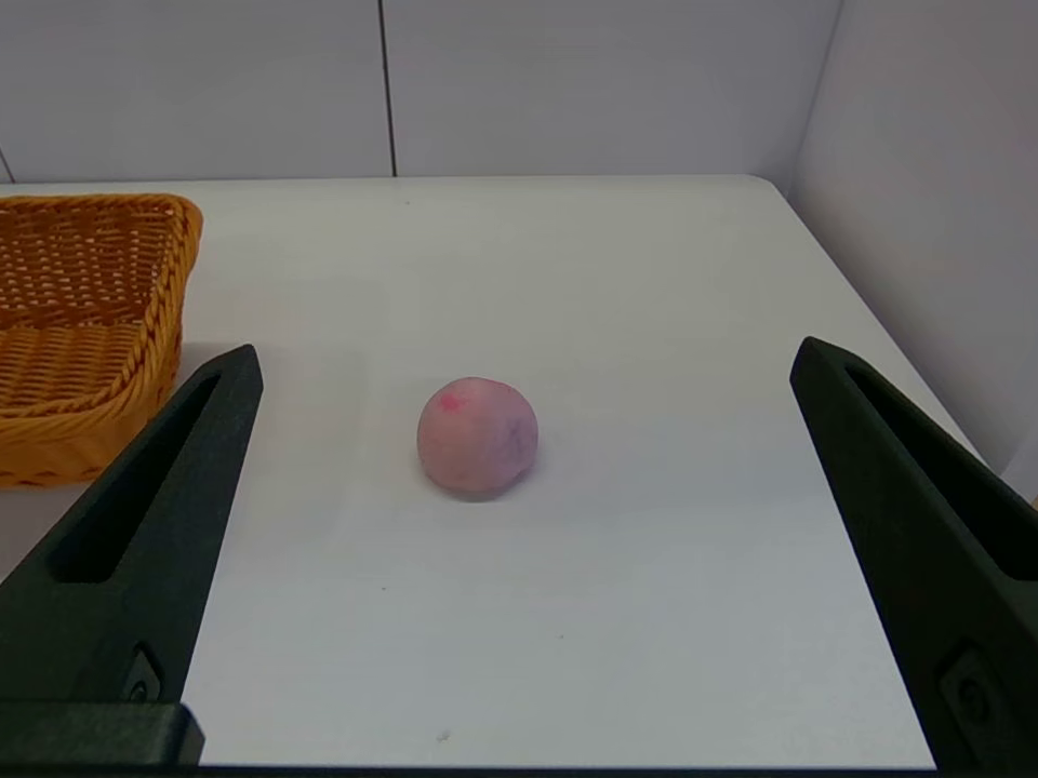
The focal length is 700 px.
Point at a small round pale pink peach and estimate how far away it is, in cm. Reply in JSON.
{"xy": [476, 430], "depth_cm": 31.7}
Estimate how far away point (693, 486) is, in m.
0.345
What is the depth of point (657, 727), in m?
0.252
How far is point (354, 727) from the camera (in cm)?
25.6
